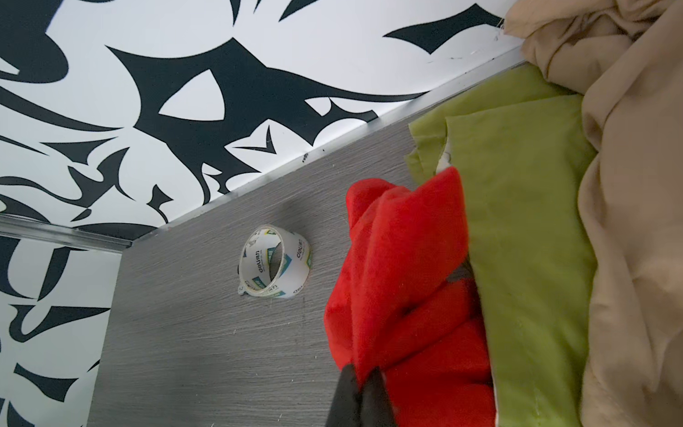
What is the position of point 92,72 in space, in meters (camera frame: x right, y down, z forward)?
(-0.287, -0.155, 0.373)

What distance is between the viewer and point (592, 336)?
0.156 metres

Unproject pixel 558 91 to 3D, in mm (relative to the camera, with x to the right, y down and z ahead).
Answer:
(186, -97, 245)

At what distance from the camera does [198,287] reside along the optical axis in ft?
1.858

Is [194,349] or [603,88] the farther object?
[194,349]

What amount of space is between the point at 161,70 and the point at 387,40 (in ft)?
0.862

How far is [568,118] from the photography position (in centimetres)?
21.6

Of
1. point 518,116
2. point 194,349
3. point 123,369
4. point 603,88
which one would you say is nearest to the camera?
point 603,88

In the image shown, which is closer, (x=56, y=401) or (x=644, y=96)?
(x=644, y=96)

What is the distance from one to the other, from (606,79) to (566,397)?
17.5 cm

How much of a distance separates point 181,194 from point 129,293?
0.287 m

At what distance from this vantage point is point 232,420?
43.0 cm

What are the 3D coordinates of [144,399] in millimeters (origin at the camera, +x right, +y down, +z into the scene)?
(-345, 306, 579)

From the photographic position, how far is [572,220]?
18.4cm

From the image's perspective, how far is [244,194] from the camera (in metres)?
0.554

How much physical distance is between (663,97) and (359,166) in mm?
294

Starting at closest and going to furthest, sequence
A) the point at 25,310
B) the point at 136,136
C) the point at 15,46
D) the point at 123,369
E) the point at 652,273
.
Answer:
1. the point at 652,273
2. the point at 15,46
3. the point at 136,136
4. the point at 123,369
5. the point at 25,310

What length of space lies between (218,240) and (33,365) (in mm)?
507

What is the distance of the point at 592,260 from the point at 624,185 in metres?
0.043

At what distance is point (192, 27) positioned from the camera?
321 mm

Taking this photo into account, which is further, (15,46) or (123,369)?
(123,369)

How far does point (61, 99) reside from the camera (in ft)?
1.343

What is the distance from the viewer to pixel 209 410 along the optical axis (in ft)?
1.518
